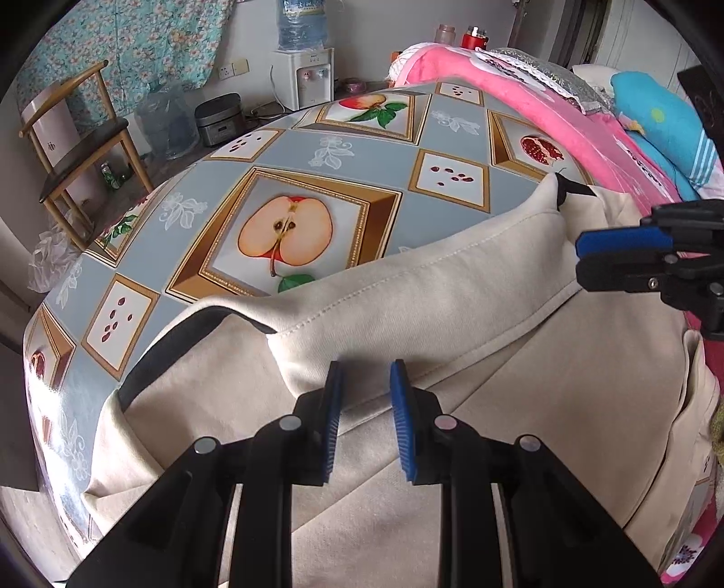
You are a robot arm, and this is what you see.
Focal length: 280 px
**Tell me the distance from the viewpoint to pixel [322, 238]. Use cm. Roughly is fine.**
about 18 cm

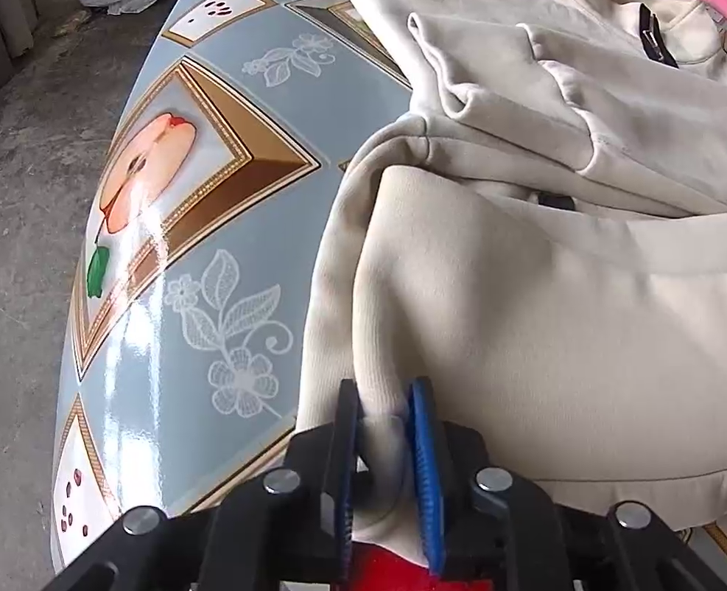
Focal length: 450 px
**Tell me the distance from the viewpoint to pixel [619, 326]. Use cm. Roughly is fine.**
about 14 cm

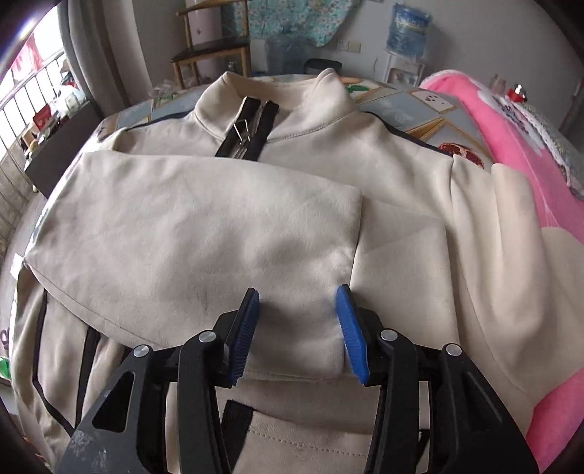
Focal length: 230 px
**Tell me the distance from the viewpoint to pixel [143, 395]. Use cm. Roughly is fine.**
about 4 cm

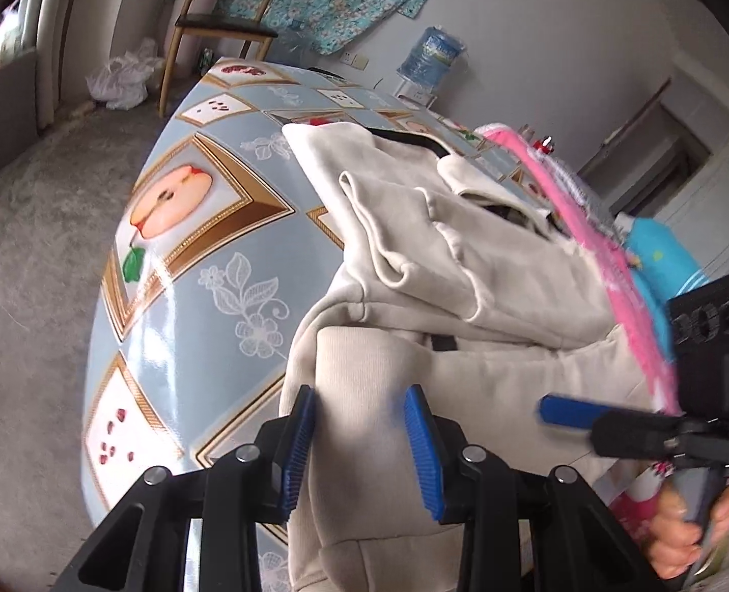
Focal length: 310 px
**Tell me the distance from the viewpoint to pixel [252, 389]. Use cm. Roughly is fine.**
about 12 cm

